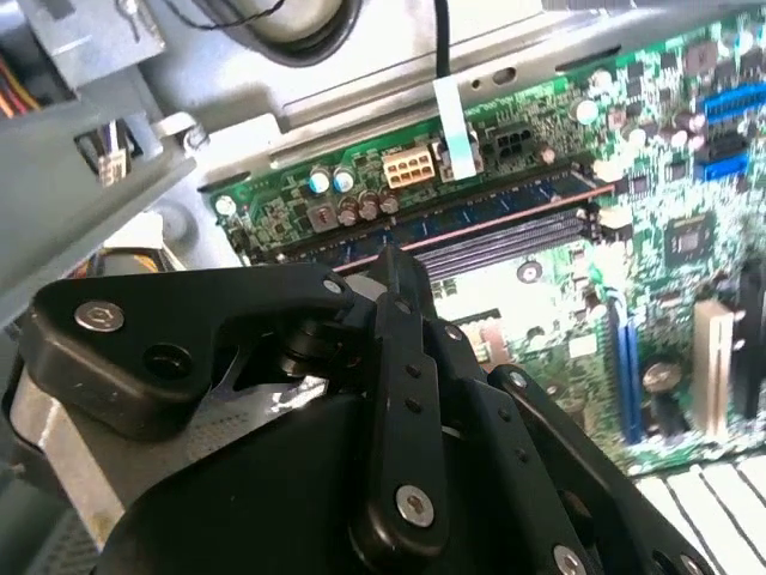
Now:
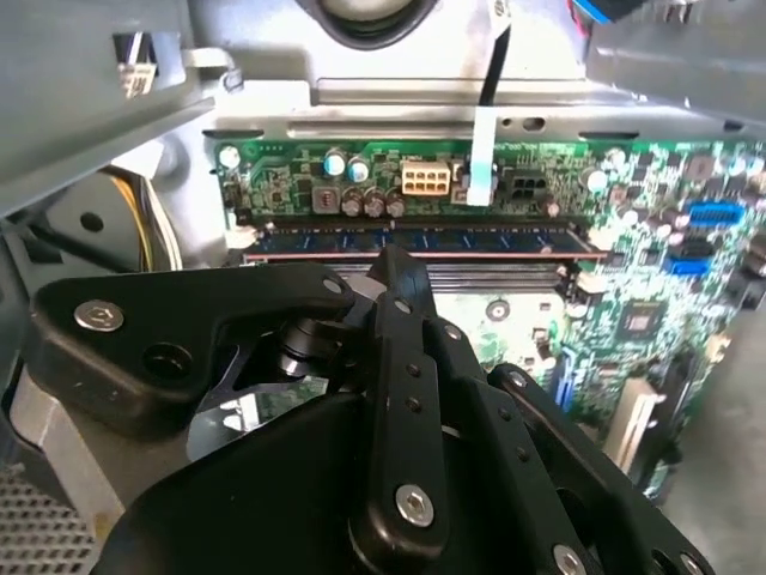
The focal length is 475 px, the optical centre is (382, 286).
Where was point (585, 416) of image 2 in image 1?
[660, 354]
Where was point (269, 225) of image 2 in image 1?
[280, 257]
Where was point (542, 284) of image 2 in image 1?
[566, 233]
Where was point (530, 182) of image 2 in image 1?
[515, 136]
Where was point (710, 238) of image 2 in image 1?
[741, 129]
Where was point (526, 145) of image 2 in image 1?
[500, 100]
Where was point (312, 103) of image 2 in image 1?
[283, 131]
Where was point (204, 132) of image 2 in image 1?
[198, 190]
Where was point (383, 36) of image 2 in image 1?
[327, 44]
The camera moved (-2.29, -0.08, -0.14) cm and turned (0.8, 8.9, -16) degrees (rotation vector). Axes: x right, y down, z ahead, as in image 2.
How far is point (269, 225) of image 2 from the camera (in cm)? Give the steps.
Same point in image 1: (280, 257)
Lens distortion: small
With the camera's turn undone = (280, 257) rotated by (-0.8, -8.9, 16) degrees = (212, 224)
Shift in x = 212 - 269 = -57 px
Pixels from centre = 212 - 382 = -170 px
Depth = (focal length × move right - pixels from centre × move ahead) / shift = (475 × (-2.29) - (-170) × (-0.14)) / (-57) = (-1087.75 - 23.8) / (-57) = -1111.55 / (-57) = 19.5 cm
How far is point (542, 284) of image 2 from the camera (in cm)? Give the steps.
Same point in image 1: (566, 233)
Lens distortion: small
With the camera's turn undone = (566, 233) rotated by (-0.8, -8.9, 16) degrees = (492, 282)
Shift in x = 492 - 542 = -50 px
Pixels from centre = 492 - 382 = 110 px
Depth = (focal length × move right - pixels from centre × move ahead) / shift = (475 × (-2.29) - 110 × (-0.14)) / (-50) = (-1087.75 - (-15.4)) / (-50) = -1072.35 / (-50) = 21.4 cm
